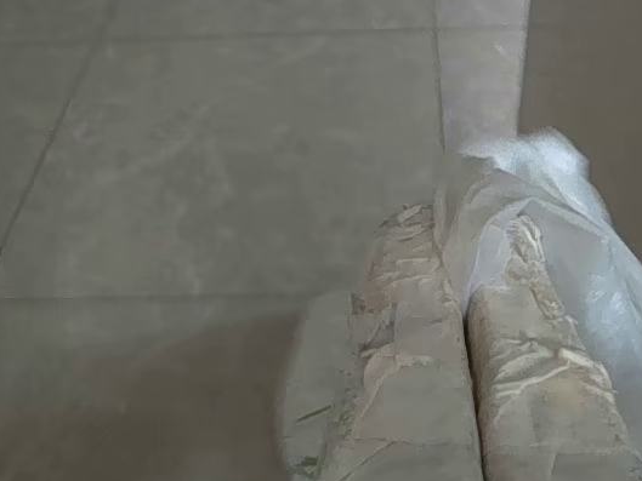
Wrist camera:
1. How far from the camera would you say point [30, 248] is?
approx. 1.093 meters
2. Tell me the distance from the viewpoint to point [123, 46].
approx. 1.435 meters
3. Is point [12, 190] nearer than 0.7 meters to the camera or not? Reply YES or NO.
NO
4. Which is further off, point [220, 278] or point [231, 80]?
point [231, 80]
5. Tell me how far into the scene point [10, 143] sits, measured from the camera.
approx. 1.261 meters
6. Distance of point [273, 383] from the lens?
approx. 0.898 meters
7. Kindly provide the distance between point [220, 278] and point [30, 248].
approx. 0.274 meters
